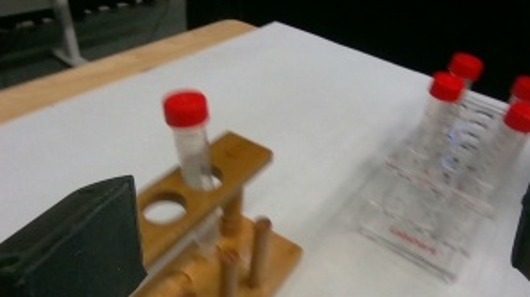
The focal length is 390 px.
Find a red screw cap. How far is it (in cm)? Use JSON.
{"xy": [185, 104], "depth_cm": 18.0}
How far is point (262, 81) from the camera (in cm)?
49.4
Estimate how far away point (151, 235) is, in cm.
17.9
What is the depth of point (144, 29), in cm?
210.6
